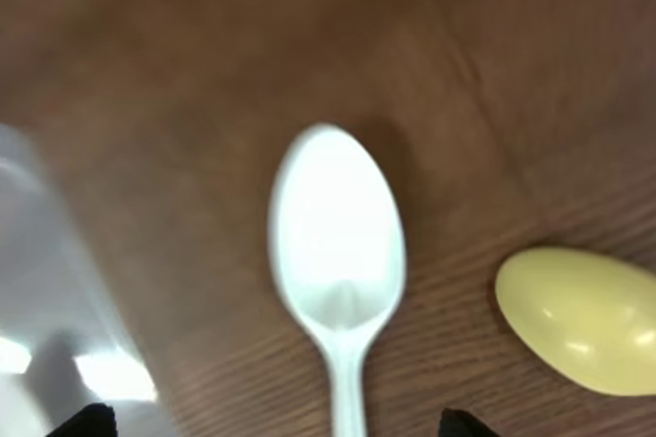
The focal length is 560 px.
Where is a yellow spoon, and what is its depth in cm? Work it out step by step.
Position in the image: (598, 316)
Edges: (608, 393), (648, 273)
Size in the image = sqrt((648 - 608)**2 + (393 - 273)**2) = 126 px
Physical size ~ 3.3 cm
Depth = focal length * physical size / size in the image = 560 * 3.3 / 126 = 14.7 cm
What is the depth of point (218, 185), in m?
0.178
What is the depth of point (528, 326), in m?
0.151
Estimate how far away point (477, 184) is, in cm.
15.8
